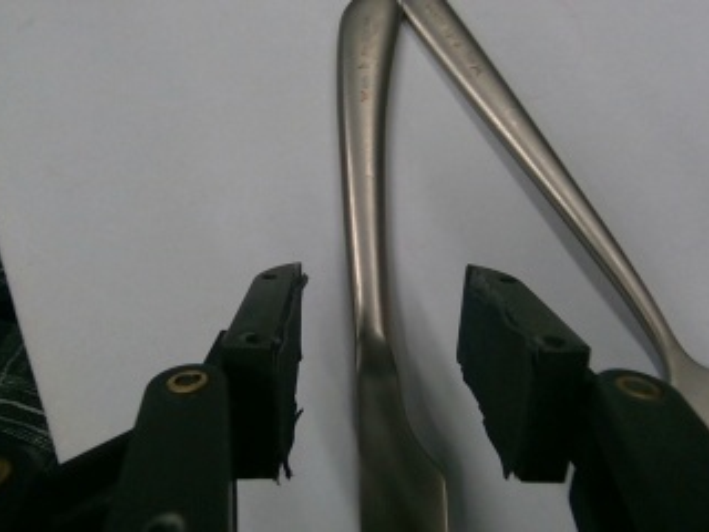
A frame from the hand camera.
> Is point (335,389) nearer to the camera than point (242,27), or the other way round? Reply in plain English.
From the camera's viewpoint, the closer of point (242,27) and point (335,389) is point (335,389).
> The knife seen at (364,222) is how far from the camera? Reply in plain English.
The distance from the camera to the knife seen at (364,222) is 136 mm.
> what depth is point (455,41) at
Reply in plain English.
From the viewpoint of this photo, point (455,41) is 144 mm away.
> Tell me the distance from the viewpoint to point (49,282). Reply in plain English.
The distance between the lens and point (49,282) is 142 mm.
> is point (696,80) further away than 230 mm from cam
Nope
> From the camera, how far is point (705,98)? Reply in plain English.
Judging by eye, point (705,98) is 136 mm from the camera.
